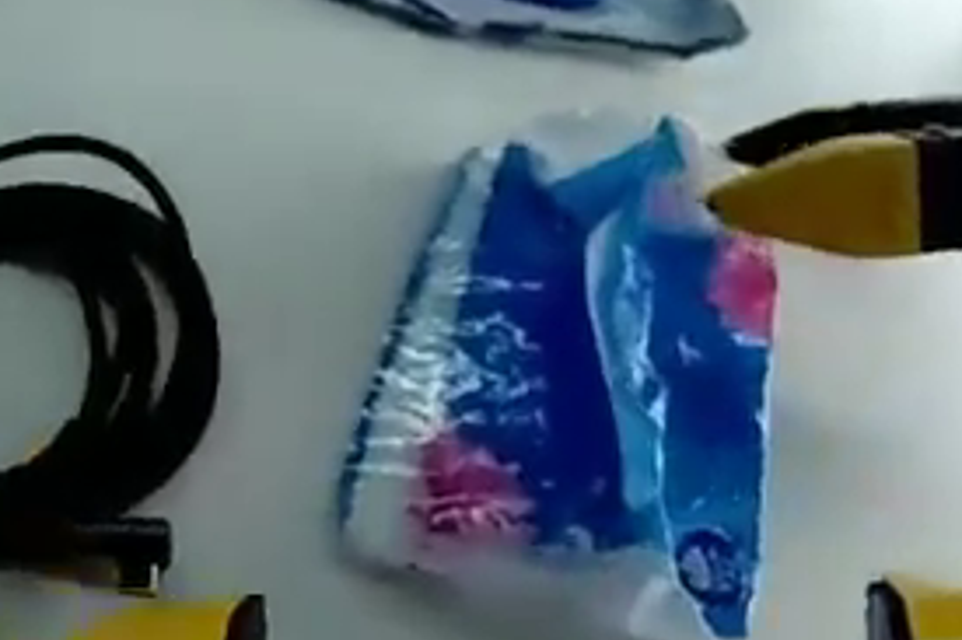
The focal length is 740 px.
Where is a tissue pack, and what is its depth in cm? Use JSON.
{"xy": [578, 382], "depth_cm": 17.6}
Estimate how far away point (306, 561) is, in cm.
15.3
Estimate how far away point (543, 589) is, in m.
0.15
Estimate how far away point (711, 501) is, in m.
0.19
